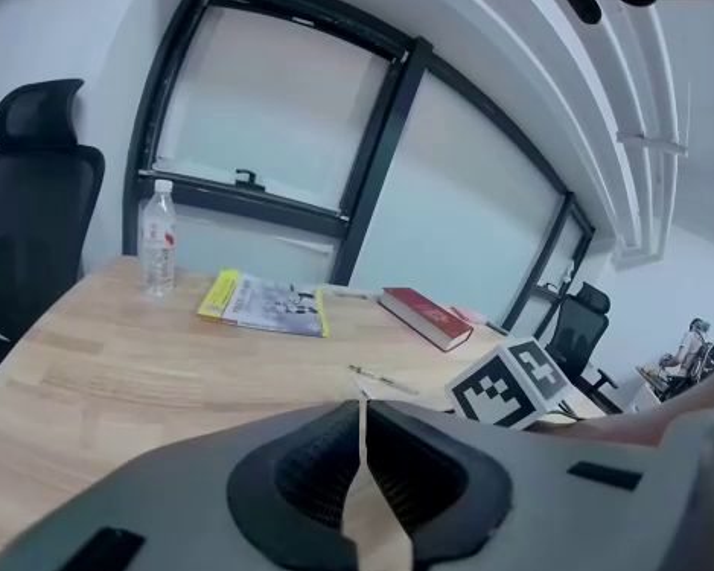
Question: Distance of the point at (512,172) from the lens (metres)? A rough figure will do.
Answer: 1.25 metres, roughly.

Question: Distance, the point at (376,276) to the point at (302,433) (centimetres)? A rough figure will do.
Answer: Roughly 117 centimetres.

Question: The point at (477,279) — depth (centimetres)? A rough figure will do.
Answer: The point at (477,279) sits about 153 centimetres away.

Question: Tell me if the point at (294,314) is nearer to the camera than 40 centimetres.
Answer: No.

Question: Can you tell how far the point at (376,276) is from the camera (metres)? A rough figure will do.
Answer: The camera is 1.23 metres from the point at (376,276).

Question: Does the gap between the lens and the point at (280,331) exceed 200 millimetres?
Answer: Yes.

